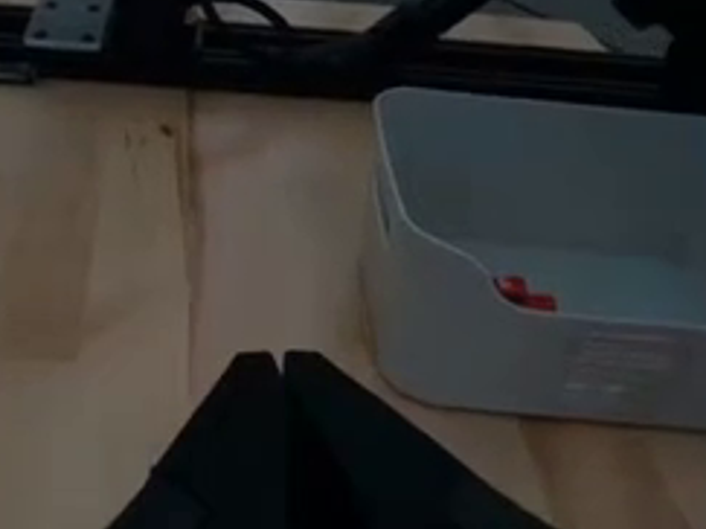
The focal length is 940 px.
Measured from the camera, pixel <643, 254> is 518 millimetres away.
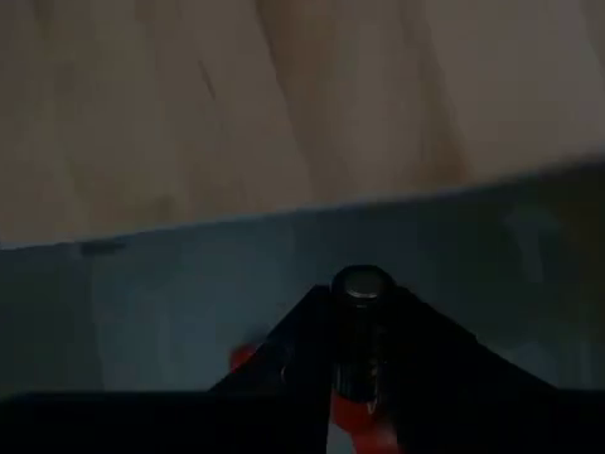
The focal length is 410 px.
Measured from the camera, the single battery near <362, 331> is 89 millimetres away.
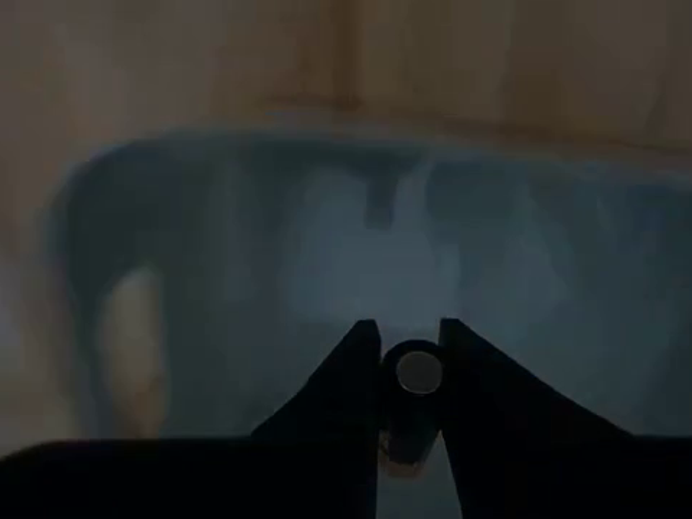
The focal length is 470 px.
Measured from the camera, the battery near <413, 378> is 84 millimetres away.
